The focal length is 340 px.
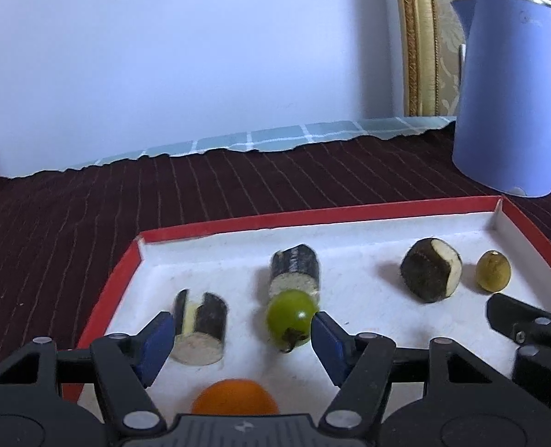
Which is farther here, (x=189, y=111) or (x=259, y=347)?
(x=189, y=111)

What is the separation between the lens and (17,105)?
2.425 ft

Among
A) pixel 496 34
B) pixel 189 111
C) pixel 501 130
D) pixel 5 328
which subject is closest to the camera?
pixel 5 328

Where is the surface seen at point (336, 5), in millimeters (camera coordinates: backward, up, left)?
(-633, 473, -142)

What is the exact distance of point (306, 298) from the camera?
0.629 feet

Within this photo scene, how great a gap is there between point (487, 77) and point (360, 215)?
232mm

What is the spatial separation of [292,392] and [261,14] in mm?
728

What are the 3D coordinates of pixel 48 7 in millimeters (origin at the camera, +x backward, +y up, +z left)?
(-601, 563, 555)

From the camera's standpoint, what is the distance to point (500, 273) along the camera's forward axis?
7.77 inches

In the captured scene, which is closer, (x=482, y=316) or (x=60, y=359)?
(x=60, y=359)

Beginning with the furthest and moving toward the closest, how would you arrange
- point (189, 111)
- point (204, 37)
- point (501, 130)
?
point (189, 111) > point (204, 37) > point (501, 130)

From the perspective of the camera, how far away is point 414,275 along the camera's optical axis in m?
0.21

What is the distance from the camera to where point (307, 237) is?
0.861ft

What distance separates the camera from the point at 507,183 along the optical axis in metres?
0.33

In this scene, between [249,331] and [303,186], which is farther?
[303,186]

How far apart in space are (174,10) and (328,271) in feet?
2.29

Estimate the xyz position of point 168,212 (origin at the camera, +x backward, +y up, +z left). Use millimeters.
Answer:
(-354, 13, 114)

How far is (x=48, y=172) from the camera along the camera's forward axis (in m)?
0.53

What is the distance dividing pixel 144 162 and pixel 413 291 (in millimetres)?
424

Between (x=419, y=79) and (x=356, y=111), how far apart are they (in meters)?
0.19

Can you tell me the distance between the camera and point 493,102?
12.01 inches

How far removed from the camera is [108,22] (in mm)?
645

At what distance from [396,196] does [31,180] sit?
1.969ft
